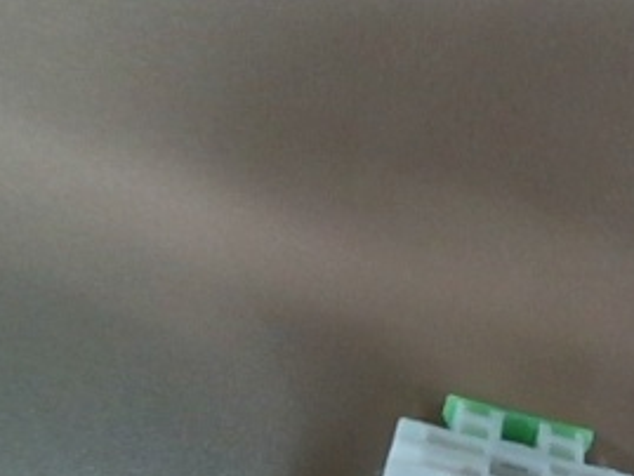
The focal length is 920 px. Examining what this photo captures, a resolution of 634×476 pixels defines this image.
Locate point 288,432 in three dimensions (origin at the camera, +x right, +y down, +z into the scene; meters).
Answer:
(-0.004, 0.032, 0.150)

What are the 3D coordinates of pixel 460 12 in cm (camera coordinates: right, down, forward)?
(1.8, -2.9, 11.7)

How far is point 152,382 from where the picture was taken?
0.15 m

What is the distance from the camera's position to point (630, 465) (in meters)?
0.14

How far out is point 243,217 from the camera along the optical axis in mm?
136

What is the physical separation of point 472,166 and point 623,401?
0.04 metres

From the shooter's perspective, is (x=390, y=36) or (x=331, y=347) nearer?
(x=390, y=36)

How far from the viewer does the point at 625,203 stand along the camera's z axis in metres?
0.12

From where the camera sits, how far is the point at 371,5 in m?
0.12

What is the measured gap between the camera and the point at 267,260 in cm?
13.8

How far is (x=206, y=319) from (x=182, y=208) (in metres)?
0.02

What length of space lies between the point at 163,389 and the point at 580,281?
6.9cm

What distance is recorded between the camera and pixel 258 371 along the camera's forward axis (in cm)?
14.7

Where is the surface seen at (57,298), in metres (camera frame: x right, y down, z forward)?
(-0.039, 0.010, 0.149)

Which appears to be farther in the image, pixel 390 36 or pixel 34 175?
pixel 34 175

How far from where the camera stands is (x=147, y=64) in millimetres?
130

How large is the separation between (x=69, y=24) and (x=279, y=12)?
29mm

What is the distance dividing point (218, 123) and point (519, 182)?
0.04 metres

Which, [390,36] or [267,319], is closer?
[390,36]

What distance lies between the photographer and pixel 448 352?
13.8 centimetres
